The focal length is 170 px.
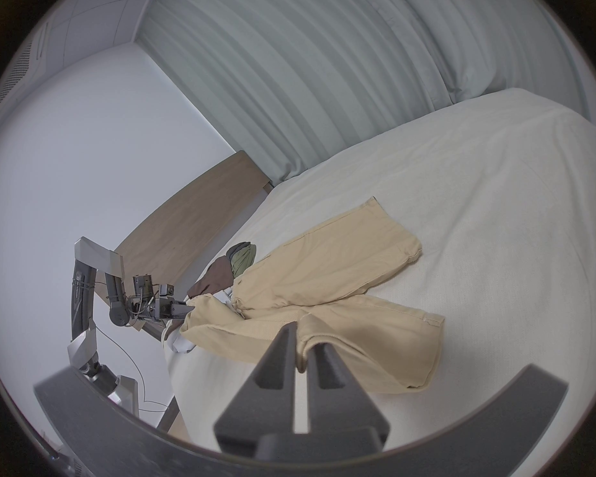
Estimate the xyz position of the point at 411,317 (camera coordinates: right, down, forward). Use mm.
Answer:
(132, 92, 161)

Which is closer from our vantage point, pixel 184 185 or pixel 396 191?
pixel 396 191

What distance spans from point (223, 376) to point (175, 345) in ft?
0.964

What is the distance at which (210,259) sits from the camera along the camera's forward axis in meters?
1.034

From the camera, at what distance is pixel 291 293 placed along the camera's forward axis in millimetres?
287

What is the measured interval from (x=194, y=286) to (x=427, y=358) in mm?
759

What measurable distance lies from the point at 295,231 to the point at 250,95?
1162 millimetres

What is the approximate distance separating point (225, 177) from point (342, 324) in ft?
4.376

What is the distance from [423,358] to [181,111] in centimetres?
190.6

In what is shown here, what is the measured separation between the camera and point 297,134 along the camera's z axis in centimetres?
112.6

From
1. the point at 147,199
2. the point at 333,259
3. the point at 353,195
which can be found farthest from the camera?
the point at 147,199

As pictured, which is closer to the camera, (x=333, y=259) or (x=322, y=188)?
(x=333, y=259)

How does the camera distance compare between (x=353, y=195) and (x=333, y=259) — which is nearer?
(x=333, y=259)

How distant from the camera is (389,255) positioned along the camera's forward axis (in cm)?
21.6

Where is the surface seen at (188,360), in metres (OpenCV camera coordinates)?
(-0.327, 0.363, 0.372)

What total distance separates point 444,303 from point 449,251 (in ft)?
0.251

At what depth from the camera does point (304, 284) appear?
0.276 meters

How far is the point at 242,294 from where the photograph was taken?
16.50 inches

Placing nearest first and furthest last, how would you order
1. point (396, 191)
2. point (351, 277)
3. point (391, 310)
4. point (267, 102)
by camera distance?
point (391, 310)
point (351, 277)
point (396, 191)
point (267, 102)

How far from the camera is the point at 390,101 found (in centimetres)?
72.8

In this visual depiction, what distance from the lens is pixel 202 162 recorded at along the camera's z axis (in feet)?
3.833

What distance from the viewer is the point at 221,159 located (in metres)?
1.281

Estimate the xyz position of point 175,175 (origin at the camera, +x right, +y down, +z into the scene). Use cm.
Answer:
(-90.1, -45.6, 101.1)
